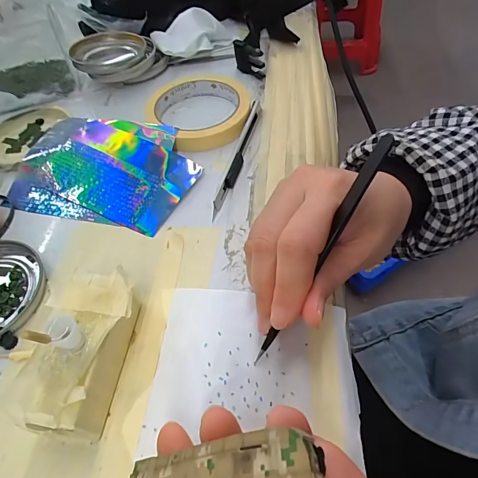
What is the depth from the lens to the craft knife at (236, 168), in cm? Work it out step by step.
Edge pixels: (259, 105), (212, 221)
Real size parallel to the image plane ≈ 10.5 cm
Size in the image = √((259 - 212)² + (221 - 105)²) = 125 px
Focal length ≈ 350 px
Depth = focal length × real size / size in the image = 350 × 10.5 / 125 = 29.4 cm
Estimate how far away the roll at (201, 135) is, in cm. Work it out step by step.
Edge pixels: (145, 113), (249, 113)
Real size parallel to the image plane ≈ 9.7 cm
Size in the image = 249 - 145 = 104 px
Depth = focal length × real size / size in the image = 350 × 9.7 / 104 = 32.6 cm
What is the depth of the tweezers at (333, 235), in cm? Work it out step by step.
Edge pixels: (391, 134), (257, 361)
Real size parallel to the image plane ≈ 13.0 cm
Size in the image = √((391 - 257)² + (361 - 134)²) = 264 px
Depth = focal length × real size / size in the image = 350 × 13.0 / 264 = 17.2 cm
